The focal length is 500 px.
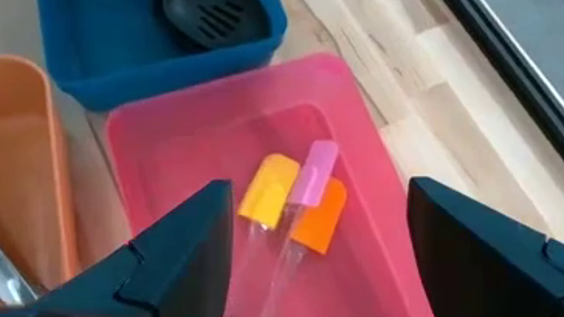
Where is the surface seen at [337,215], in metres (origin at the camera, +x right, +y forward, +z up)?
(0.044, 0.407, -0.045)

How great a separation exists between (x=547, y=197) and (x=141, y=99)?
0.351m

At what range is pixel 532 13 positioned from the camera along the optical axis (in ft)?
5.230

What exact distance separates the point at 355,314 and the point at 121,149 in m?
0.224

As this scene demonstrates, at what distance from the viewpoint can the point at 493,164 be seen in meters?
0.445

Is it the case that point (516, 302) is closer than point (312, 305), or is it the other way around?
point (516, 302)

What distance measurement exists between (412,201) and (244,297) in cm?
30.0

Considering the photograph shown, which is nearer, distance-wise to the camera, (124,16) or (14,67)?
(14,67)

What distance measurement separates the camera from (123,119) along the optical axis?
376 mm

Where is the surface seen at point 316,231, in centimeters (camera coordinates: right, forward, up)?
(2.7, 39.9, -5.6)

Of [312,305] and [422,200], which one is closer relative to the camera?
[422,200]

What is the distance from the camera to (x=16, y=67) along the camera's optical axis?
36.9 cm

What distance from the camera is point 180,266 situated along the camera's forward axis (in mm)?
69

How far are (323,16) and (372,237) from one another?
0.216 metres

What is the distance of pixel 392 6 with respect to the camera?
493 millimetres

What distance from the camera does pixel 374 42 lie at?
47.6cm

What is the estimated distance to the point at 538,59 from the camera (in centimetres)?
152.7

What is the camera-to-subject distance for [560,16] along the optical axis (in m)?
1.603

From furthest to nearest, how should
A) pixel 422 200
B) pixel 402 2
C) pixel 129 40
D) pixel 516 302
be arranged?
pixel 402 2, pixel 129 40, pixel 422 200, pixel 516 302

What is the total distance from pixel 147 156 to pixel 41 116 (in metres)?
0.095

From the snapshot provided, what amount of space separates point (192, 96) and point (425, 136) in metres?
0.206

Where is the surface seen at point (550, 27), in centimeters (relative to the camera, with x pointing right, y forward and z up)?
(86.4, 158.2, 42.3)

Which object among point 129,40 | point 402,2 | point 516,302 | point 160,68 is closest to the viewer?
point 516,302
